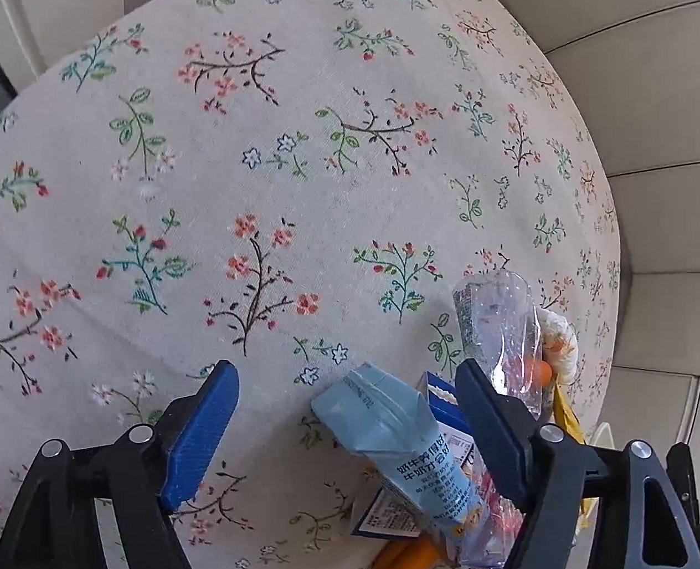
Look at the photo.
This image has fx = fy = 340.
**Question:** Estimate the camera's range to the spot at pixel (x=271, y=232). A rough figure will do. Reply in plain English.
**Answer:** It's roughly 15 cm from the lens.

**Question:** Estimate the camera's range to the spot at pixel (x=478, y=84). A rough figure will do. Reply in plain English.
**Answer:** It's roughly 21 cm from the lens.

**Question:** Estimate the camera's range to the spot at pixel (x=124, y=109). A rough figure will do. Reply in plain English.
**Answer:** It's roughly 11 cm from the lens.

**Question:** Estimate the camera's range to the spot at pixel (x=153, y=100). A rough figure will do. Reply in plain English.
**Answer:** It's roughly 12 cm from the lens.

